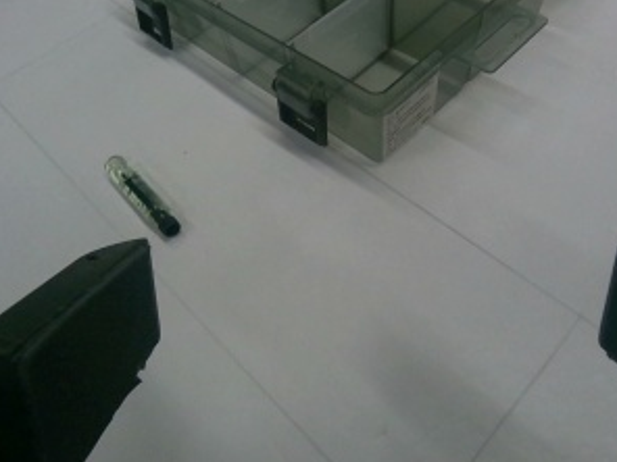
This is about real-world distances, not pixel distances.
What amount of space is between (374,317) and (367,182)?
6.1 cm

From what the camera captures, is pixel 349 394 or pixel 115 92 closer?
pixel 349 394

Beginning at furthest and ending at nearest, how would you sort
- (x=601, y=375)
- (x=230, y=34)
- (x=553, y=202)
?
(x=230, y=34), (x=553, y=202), (x=601, y=375)

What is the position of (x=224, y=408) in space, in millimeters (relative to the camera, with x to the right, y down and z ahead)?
(-28, 61, 156)

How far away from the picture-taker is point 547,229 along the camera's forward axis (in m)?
0.17

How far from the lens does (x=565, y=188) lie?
0.588ft

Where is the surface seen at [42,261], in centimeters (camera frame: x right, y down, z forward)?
(-11.3, 1.3, 19.8)

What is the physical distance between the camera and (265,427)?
150 millimetres

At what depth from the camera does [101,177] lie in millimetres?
219

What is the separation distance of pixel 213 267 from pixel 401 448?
0.317 feet

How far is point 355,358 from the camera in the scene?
0.16 metres

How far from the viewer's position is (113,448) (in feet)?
0.51

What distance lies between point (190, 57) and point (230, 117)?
0.06 meters

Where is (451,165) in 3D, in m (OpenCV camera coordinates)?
(0.062, -0.028, 0.193)

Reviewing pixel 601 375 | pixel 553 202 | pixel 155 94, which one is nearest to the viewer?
pixel 601 375

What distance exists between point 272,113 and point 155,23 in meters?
0.09

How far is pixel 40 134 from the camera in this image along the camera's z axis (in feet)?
0.79

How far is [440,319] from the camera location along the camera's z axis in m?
0.16

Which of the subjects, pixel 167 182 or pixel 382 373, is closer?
pixel 382 373

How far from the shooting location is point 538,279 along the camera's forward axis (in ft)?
0.53

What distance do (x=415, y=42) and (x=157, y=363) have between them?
0.18m

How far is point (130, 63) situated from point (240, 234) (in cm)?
13.9

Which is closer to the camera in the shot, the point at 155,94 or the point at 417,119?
the point at 417,119
